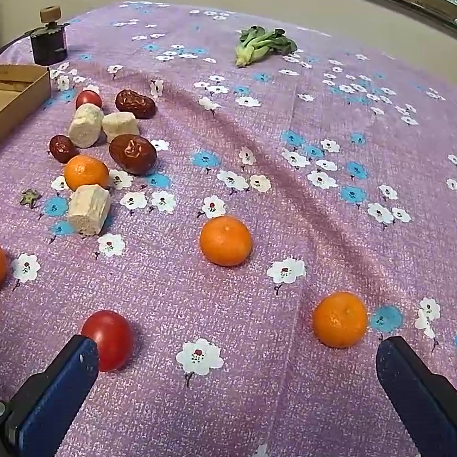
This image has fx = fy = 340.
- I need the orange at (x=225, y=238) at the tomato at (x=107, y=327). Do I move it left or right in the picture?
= left
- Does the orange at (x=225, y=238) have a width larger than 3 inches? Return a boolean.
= false
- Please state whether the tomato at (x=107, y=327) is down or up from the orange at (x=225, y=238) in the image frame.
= down
